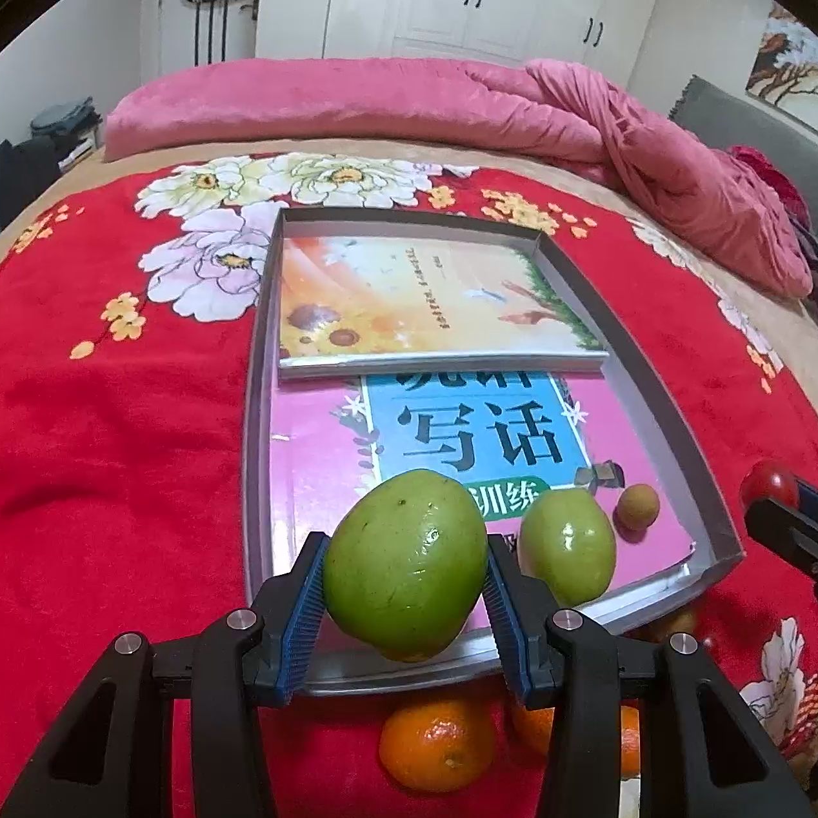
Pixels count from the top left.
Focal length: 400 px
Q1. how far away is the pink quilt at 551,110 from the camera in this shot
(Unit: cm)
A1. 52.0 cm

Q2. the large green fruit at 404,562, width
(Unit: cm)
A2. 4.1 cm

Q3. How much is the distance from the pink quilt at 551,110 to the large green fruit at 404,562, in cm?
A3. 82.2 cm

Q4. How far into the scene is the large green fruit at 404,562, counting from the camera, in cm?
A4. 9.0 cm

